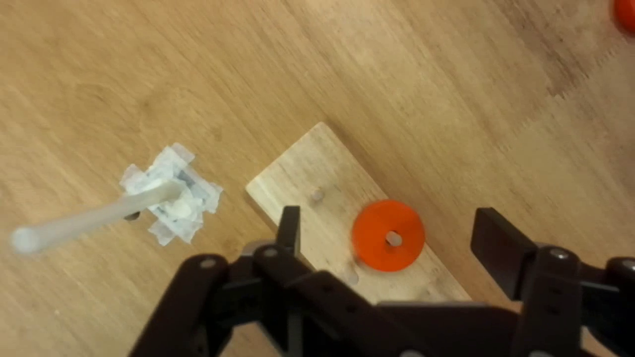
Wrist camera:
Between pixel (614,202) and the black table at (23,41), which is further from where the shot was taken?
not in view
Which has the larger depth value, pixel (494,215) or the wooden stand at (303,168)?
the wooden stand at (303,168)
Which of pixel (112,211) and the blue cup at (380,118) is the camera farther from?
can't see any blue cup
